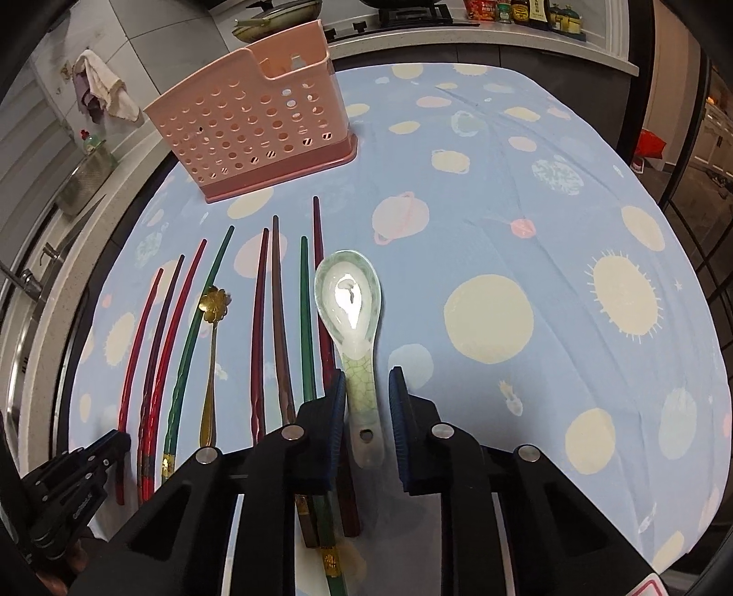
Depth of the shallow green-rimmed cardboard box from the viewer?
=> Not in frame.
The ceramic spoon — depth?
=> 15.4 cm.
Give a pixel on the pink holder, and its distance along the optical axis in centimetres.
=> (257, 124), 20.0 cm
